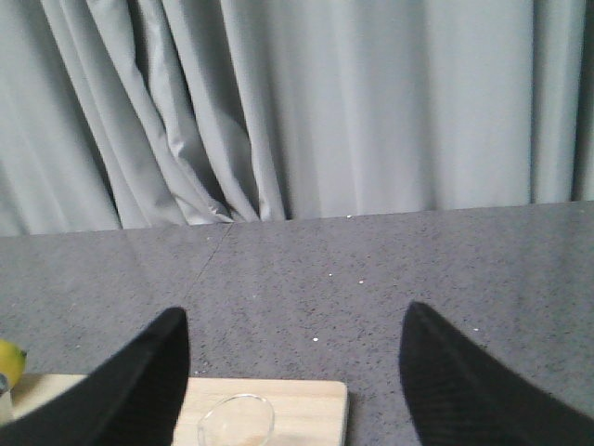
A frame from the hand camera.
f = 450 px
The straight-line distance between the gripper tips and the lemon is 41.6 cm.
